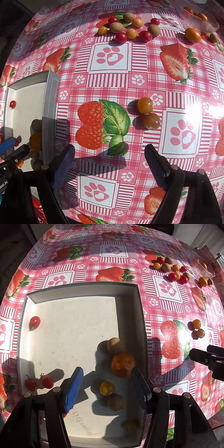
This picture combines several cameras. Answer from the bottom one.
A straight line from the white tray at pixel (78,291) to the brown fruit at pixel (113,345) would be 117 millimeters long.
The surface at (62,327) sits 175 millimeters from the camera.
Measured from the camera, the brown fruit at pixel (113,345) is 156 millimeters away.
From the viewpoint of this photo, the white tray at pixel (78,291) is 177 millimeters away.
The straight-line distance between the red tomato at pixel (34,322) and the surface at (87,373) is 134 millimeters.
